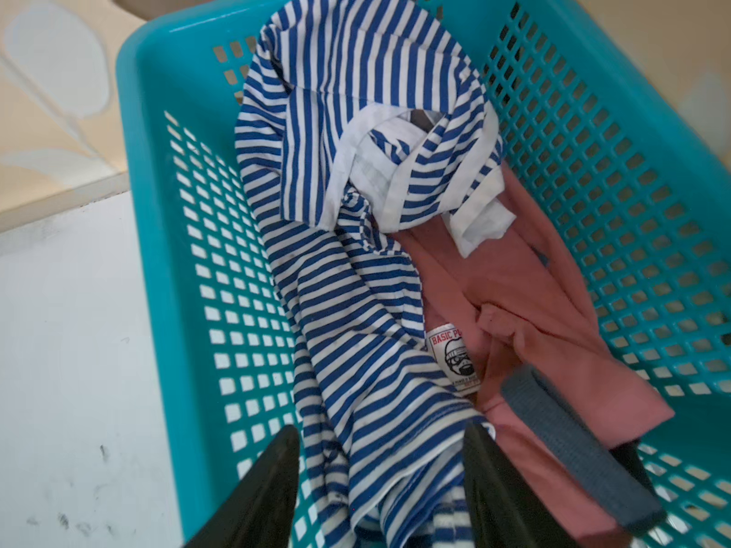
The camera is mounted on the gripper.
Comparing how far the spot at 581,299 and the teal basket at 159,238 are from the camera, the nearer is the teal basket at 159,238.
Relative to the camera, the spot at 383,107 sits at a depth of 18.0 cm.
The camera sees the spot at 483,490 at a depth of 6.6 cm.
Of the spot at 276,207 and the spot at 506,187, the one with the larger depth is the spot at 276,207.
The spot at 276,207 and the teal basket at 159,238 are 8.5 cm apart.
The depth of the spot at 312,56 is 19.1 cm.
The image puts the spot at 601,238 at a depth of 18.8 cm.
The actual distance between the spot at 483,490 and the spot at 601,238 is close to 18.7 cm.
